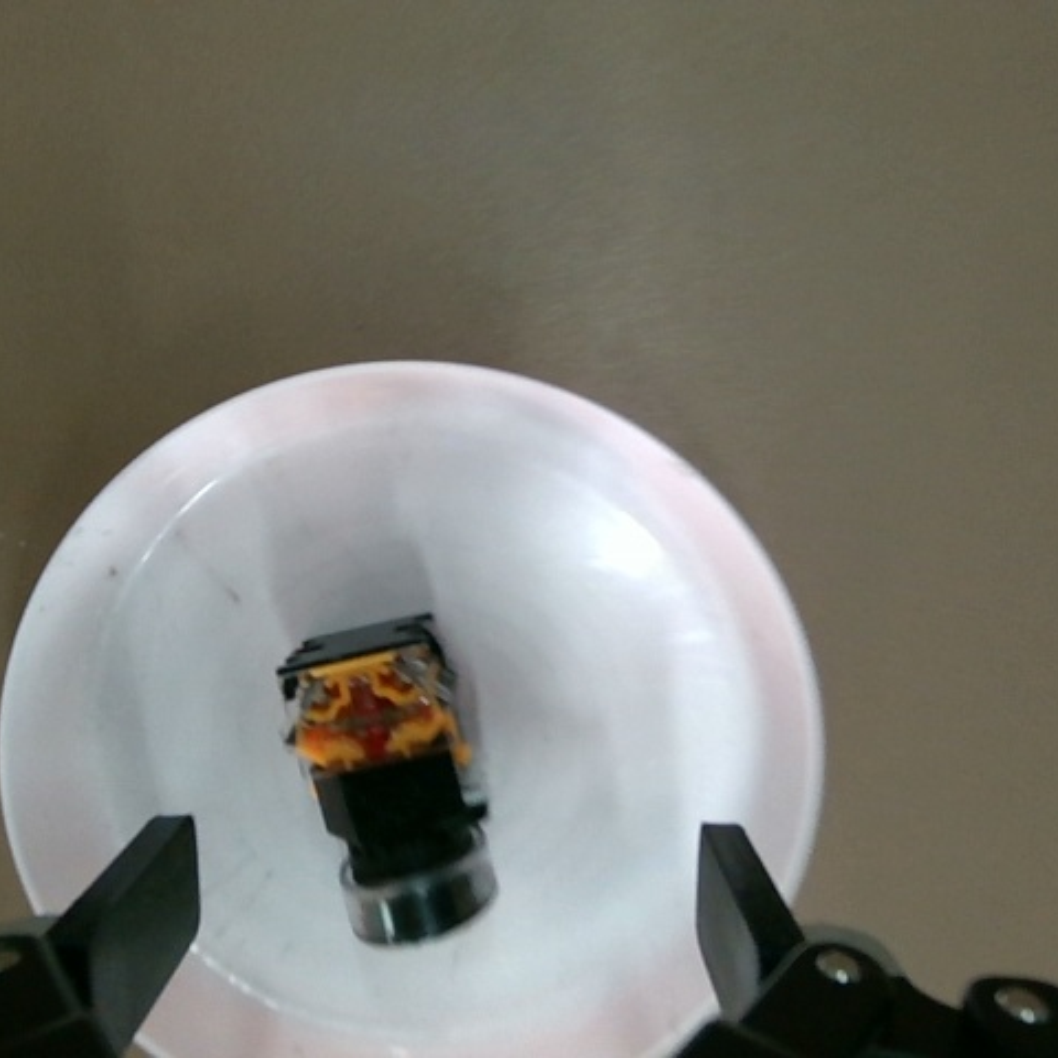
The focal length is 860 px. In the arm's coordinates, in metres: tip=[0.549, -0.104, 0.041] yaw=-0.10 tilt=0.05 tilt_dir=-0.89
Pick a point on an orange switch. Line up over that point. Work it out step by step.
Orange switch: at (380, 763)
Going straight down, the gripper lands at: (457, 796)
Error right in the picture ≈ -0.017 m
Error up in the picture ≈ 0.007 m
Picture right, in the arm's axes = (cos(yaw), sin(yaw)) = (cos(-0.10), sin(-0.10)) = (0.995, -0.100)
Picture up, in the arm's axes = (-sin(yaw), cos(yaw)) = (0.100, 0.995)
Move = error right × picture right + error up × picture up = -0.017 × (0.995, -0.100) + 0.007 × (0.100, 0.995) = (-0.016, 0.009) m
New position = tip + move = (0.549, -0.104) + (-0.016, 0.009) = (0.533, -0.095) m
Distance to move = √((-0.016)² + 0.009²) = 0.018 m
Lined up before moving (within 0.02 m)? 0.018 < 0.02, so yes
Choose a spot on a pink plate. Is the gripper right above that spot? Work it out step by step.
Pink plate: at (684, 574)
Going straight down, the gripper lands at: (457, 796)
Error right in the picture ≈ 0.053 m
Error up in the picture ≈ 0.044 m
Picture right, in the arm's axes = (cos(yaw), sin(yaw)) = (cos(-0.10), sin(-0.10)) = (0.995, -0.100)
Picture up, in the arm's axes = (-sin(yaw), cos(yaw)) = (0.100, 0.995)
Move = error right × picture right + error up × picture up = 0.053 × (0.995, -0.100) + 0.044 × (0.100, 0.995) = (0.057, 0.038) m
New position = tip + move = (0.549, -0.104) + (0.057, 0.038) = (0.606, -0.066) m
Distance to move = √(0.057² + 0.038²) = 0.069 m
Lined up (within 0.02 m)? 0.069 ≥ 0.02, so no
